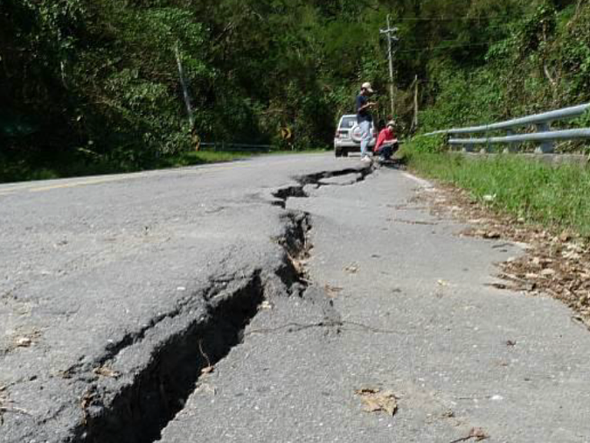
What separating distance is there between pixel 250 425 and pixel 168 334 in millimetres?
544

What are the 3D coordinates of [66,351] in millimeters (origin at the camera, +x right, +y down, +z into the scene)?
(-714, 407, 2055)

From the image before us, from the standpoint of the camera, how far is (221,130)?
35428 mm

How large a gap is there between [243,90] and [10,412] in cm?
3945

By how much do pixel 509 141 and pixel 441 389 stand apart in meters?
7.06

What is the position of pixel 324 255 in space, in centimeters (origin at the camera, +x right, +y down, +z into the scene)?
(18, 21, 404)

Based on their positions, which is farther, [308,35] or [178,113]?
[308,35]

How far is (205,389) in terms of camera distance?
211cm

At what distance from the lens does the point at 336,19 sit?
4746cm

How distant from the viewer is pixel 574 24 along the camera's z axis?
1064cm

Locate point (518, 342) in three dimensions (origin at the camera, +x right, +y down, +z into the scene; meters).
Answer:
(0.88, 0.47, 2.54)

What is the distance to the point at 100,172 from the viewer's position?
14.5m

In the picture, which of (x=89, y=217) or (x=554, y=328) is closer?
(x=554, y=328)

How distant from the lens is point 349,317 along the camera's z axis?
9.31 ft

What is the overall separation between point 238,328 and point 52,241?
5.71 ft

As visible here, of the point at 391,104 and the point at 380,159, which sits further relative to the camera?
the point at 391,104

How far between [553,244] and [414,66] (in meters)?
40.7

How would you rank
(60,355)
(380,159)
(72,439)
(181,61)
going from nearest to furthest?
1. (72,439)
2. (60,355)
3. (380,159)
4. (181,61)

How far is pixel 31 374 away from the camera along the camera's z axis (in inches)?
74.4

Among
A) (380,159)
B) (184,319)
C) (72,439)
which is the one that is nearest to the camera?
(72,439)

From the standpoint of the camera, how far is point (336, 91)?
42235 millimetres

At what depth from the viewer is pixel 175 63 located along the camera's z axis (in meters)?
28.4

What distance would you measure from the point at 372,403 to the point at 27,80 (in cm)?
1430
